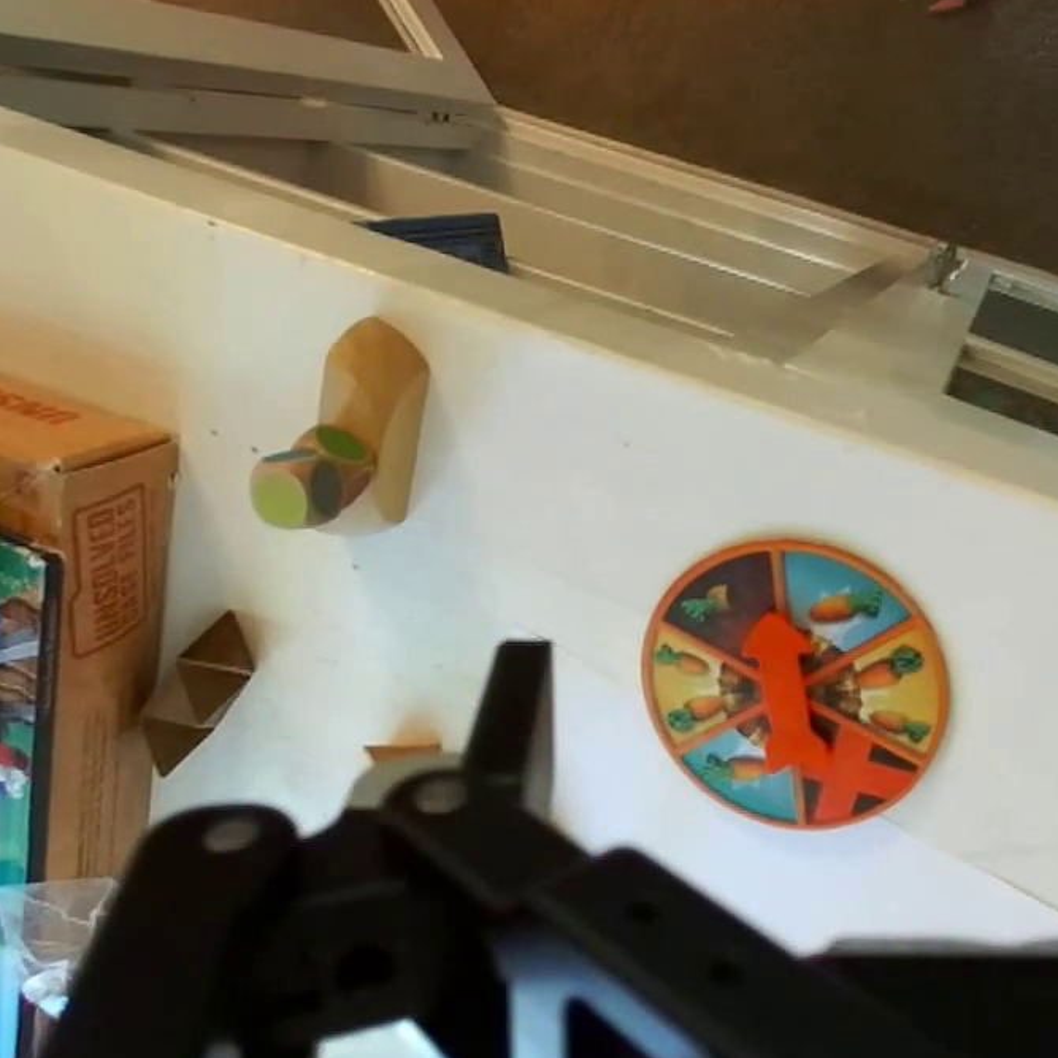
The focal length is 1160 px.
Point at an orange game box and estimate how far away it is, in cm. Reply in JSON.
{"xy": [108, 543], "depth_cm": 38.4}
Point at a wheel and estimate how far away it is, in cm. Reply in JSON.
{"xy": [893, 686], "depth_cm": 35.1}
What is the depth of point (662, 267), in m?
1.000
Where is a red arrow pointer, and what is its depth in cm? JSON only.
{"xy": [787, 700], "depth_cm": 35.7}
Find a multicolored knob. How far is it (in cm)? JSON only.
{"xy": [316, 478], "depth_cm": 32.4}
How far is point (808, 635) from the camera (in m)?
0.351
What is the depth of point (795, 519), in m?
0.346
